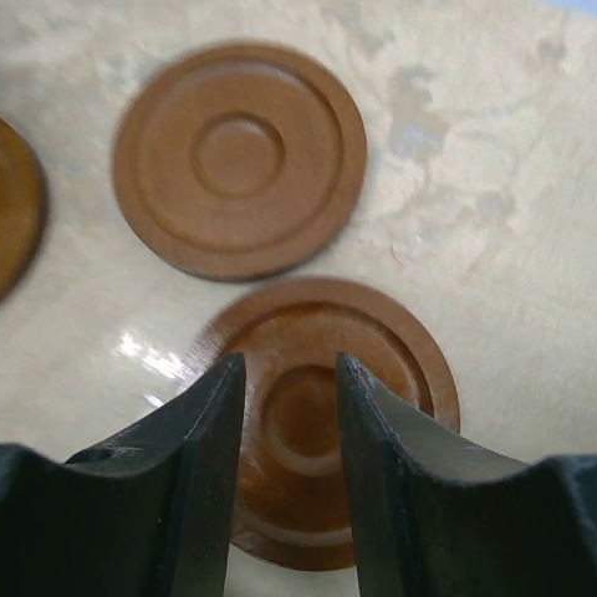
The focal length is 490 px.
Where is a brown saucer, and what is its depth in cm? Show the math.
Location: (240, 148)
Opposite edges: (113, 161), (365, 161)
Span in the image = 365 - 113 = 252 px
Real span ≈ 10.7 cm
Distance = focal length × real span / span in the image = 490 × 10.7 / 252 = 20.8 cm
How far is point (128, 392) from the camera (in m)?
0.201
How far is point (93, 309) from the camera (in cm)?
20.9
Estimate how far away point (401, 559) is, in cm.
6.3
